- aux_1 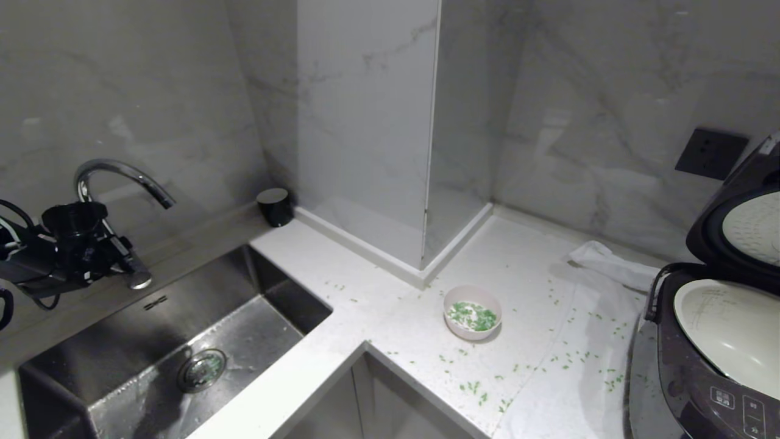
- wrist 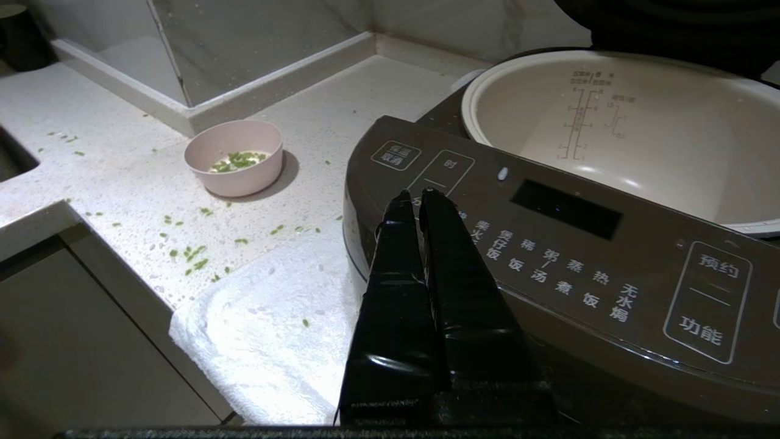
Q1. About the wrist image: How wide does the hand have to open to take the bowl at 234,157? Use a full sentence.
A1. Edge to edge, the bowl at 234,157 spans 12.0 centimeters.

